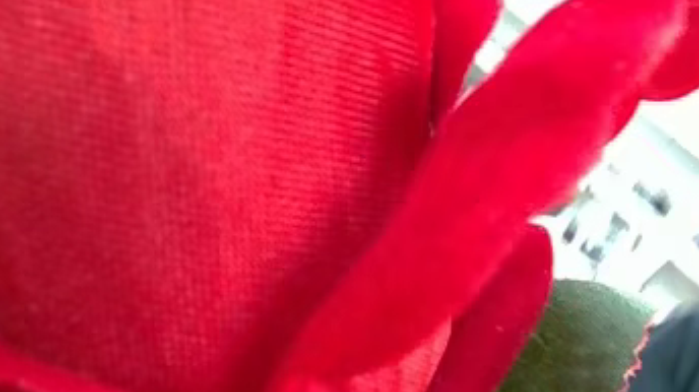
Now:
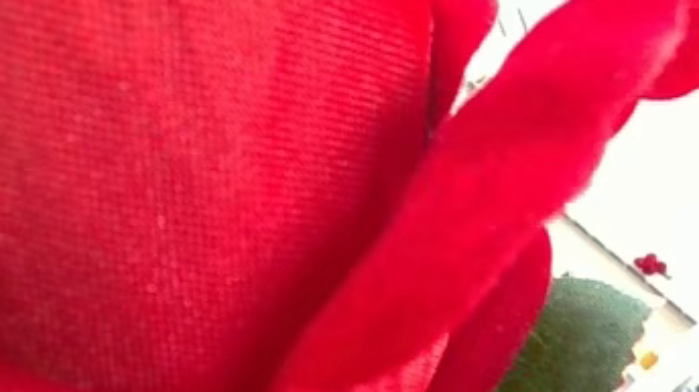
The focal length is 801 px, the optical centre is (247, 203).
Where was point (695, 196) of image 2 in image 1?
out of view
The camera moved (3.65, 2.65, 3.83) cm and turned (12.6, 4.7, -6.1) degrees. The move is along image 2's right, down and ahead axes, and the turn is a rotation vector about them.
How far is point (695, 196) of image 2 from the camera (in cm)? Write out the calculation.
Match in image 1: out of view, so can't triangulate
Depth by eye ~ 558.0 cm
